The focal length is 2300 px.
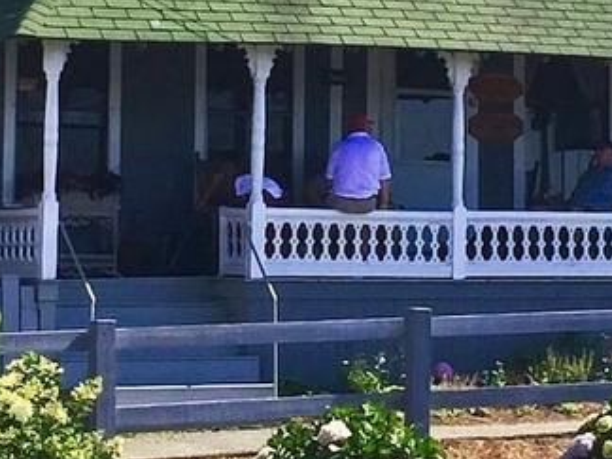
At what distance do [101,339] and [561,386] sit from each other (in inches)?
132

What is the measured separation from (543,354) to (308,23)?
353cm

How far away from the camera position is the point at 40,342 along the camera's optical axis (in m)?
12.7

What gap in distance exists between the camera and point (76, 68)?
69.5ft

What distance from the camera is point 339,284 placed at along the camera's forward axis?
65.0 ft

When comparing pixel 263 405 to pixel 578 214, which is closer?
pixel 263 405

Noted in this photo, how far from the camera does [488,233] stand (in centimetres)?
2097

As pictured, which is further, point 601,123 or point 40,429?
point 601,123

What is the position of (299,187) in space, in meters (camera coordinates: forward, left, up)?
(21.88, 0.06, 0.40)

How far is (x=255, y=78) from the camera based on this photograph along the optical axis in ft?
64.1

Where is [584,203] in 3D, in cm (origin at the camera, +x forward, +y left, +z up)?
(2158, -260, 25)

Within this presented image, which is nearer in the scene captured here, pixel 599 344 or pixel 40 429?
pixel 40 429

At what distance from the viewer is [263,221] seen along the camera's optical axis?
1945 cm

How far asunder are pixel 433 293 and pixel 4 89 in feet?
14.1

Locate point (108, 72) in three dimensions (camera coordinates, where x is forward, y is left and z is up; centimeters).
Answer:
(2120, 182, 145)

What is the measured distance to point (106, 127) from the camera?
21278 millimetres

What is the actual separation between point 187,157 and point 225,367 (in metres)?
3.51

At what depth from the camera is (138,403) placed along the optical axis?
1728 centimetres

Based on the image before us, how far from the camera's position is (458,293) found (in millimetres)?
20337

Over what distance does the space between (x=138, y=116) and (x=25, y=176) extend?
1.23m

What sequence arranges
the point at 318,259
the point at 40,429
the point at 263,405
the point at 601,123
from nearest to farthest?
the point at 40,429, the point at 263,405, the point at 318,259, the point at 601,123

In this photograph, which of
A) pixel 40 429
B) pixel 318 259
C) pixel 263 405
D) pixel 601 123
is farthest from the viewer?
pixel 601 123

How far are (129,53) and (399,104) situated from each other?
2.85 m
